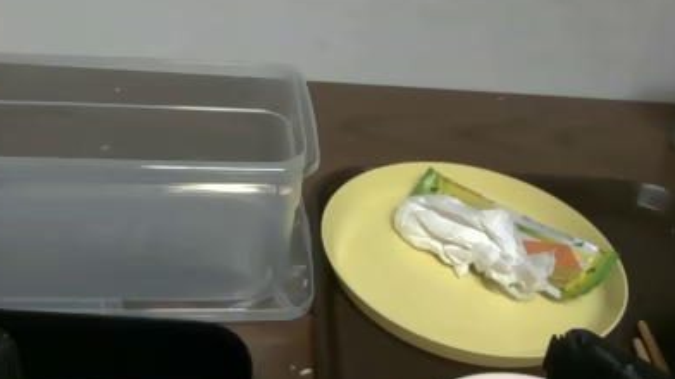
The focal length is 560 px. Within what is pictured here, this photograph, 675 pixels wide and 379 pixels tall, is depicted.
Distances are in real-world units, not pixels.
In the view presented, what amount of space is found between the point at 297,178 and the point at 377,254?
0.122m

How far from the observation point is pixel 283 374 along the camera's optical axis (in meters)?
0.292

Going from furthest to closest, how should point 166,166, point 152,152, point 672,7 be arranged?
point 672,7 → point 152,152 → point 166,166

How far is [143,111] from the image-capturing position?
382mm

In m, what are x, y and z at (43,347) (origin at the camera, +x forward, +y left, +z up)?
(0.257, 0.140, -0.075)

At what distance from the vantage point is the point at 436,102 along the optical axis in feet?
1.936

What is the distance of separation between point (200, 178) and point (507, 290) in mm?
194

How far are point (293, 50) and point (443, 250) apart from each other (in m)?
0.306

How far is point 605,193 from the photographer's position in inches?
18.21

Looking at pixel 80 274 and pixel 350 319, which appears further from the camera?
pixel 350 319

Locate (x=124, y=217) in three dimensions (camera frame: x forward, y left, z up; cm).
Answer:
(27.6, 10.8, -1.4)

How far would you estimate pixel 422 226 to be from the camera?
14.74 inches

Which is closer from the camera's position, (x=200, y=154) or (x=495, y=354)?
(x=495, y=354)

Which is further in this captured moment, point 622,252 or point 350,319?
point 622,252

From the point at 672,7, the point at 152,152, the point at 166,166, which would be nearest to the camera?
the point at 166,166

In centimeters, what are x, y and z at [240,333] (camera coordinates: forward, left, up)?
(31.0, 5.5, -8.0)

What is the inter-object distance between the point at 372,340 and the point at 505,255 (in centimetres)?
9.5

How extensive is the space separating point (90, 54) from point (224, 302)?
15.02 inches

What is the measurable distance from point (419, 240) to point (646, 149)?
30.4 cm

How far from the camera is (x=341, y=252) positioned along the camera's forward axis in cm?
36.3

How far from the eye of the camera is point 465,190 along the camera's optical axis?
0.405 metres

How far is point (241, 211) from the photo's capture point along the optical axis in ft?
0.923

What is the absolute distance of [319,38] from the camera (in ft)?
1.897
